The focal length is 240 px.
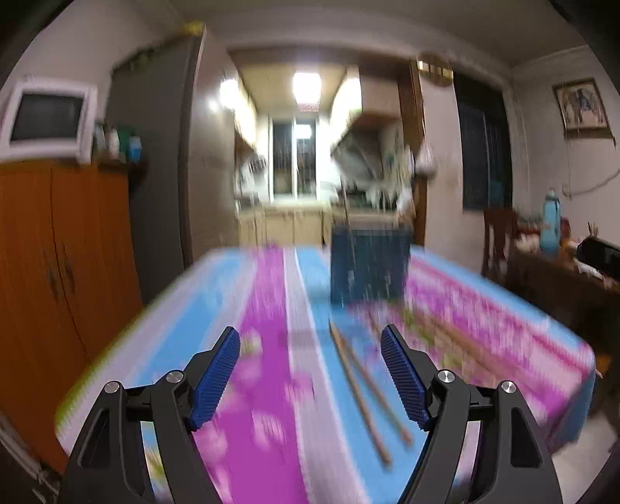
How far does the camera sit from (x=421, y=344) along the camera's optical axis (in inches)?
11.40

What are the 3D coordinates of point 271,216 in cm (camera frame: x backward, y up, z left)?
(-323.7, 64.8, 51.6)

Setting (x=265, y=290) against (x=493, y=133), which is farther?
(x=493, y=133)

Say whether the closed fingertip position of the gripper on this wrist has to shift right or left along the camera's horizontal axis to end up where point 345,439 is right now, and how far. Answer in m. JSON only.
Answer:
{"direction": "right", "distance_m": 0.032}

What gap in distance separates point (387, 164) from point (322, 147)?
171.4 cm

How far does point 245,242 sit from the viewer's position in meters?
2.07

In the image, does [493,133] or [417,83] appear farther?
[493,133]

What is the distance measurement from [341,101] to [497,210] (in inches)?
77.07

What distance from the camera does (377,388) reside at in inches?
8.72

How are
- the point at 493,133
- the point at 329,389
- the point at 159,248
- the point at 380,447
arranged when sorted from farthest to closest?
the point at 493,133 > the point at 159,248 > the point at 329,389 > the point at 380,447

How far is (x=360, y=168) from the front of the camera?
259.8cm

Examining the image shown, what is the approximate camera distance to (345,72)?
191.8cm

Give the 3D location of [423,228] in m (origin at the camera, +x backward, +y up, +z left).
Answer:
(-1.580, 0.259, -0.830)

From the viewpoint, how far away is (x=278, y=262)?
0.69 meters

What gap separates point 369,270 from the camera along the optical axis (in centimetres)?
38.8

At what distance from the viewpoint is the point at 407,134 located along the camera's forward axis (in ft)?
5.17

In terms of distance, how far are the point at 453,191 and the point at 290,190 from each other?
104.27 inches

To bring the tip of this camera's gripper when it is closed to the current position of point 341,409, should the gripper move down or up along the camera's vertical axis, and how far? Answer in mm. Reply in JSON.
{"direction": "down", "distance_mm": 105}

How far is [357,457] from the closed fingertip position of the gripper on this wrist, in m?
0.13

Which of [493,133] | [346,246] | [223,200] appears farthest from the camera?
[493,133]

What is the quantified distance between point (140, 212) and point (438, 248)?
1.90 metres

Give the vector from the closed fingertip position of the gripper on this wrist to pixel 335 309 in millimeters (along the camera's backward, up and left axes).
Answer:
(-273, -43, -46)

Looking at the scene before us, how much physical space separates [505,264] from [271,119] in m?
3.73

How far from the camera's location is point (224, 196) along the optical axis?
3.910ft

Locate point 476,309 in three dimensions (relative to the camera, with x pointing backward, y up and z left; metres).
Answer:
(-0.370, -0.087, -0.320)

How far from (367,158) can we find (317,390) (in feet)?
8.08

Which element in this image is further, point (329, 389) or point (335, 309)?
point (335, 309)
